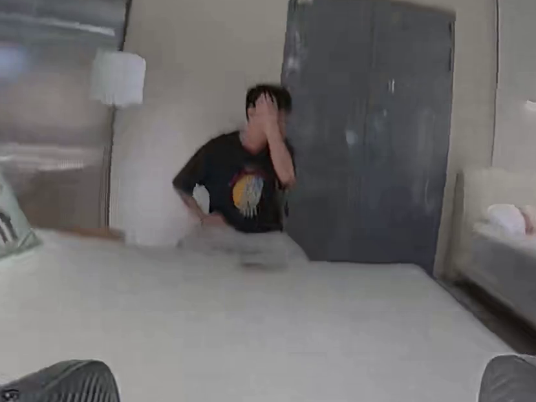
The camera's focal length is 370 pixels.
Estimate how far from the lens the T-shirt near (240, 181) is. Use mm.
1660 millimeters
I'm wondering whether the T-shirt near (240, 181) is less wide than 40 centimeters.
no
